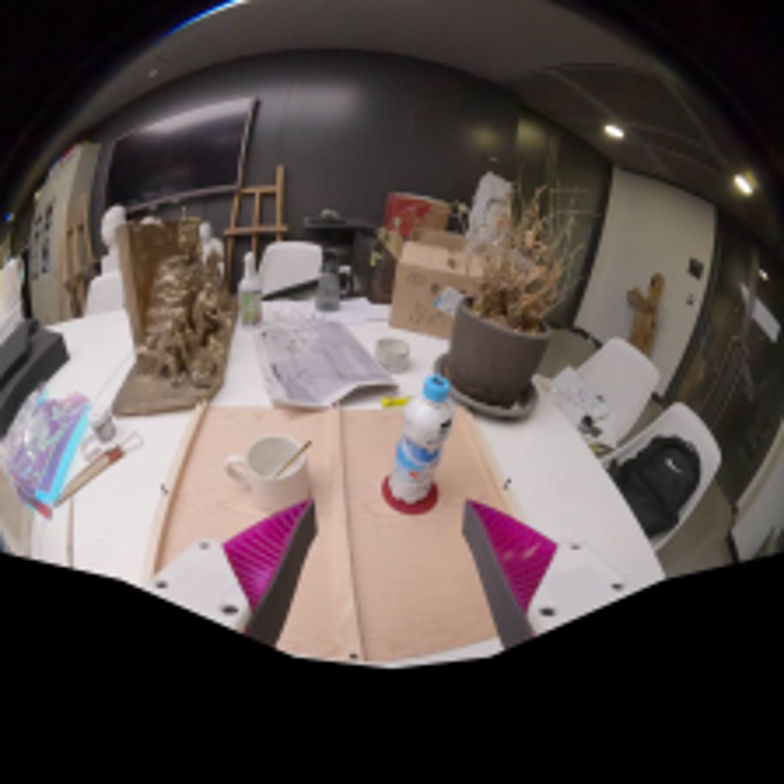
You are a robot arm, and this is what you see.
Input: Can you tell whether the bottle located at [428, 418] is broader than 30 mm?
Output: Yes
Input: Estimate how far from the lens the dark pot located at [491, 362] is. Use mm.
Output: Around 604 mm.
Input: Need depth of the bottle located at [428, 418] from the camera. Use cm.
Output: The camera is 35.8 cm from the bottle located at [428, 418].
